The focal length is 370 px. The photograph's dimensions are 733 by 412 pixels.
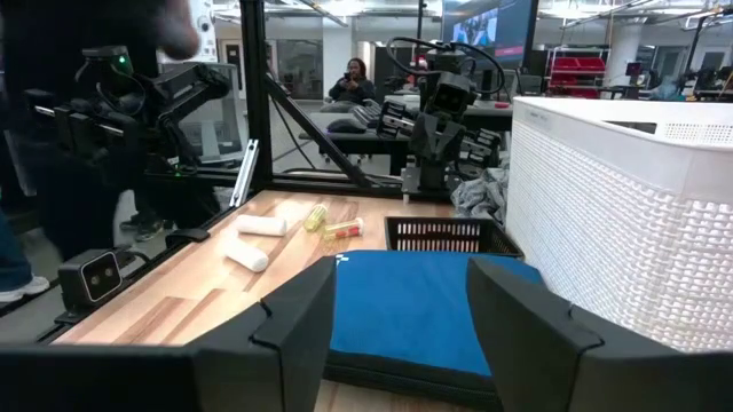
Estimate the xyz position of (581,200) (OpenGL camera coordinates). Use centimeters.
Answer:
(15.9, 0.5, -27.5)

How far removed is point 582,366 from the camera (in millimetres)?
57

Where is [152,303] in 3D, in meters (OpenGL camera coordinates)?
(-0.236, -0.106, -0.409)

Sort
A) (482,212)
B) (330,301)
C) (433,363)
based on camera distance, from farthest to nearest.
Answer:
(482,212)
(433,363)
(330,301)

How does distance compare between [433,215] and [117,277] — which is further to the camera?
[433,215]

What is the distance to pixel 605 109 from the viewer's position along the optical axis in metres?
0.493

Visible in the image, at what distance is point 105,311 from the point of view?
1.288ft

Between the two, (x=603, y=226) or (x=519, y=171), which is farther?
(x=519, y=171)

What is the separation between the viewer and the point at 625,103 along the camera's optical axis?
49.1cm

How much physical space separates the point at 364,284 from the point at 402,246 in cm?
20.7

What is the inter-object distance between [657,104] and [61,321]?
74.3cm

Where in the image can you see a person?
[357, 79]

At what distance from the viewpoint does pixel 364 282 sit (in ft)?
1.109

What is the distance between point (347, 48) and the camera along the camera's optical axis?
4749mm

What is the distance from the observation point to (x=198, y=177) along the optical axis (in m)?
0.841

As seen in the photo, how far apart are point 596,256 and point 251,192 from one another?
68.2 cm

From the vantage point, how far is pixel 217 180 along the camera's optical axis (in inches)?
32.65

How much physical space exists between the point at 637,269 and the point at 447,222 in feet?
1.088
